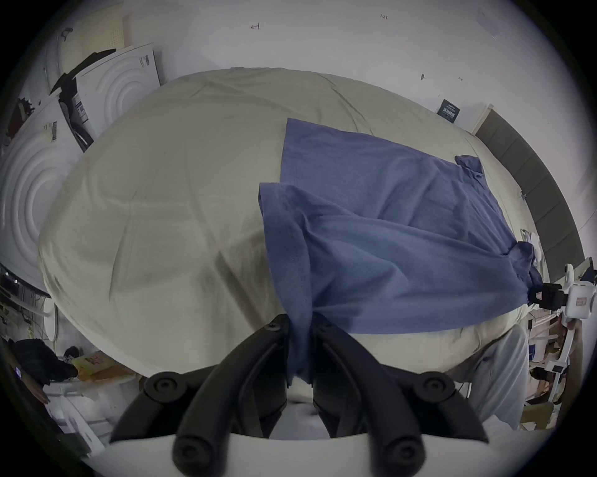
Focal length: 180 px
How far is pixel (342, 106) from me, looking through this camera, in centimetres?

35.3 cm.

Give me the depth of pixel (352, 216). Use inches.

6.3 in.

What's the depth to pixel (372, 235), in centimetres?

15.8 cm.

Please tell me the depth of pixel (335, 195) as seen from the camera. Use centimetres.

19.9 cm.

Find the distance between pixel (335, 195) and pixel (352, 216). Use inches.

1.9 in.

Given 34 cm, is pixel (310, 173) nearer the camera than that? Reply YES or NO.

YES.

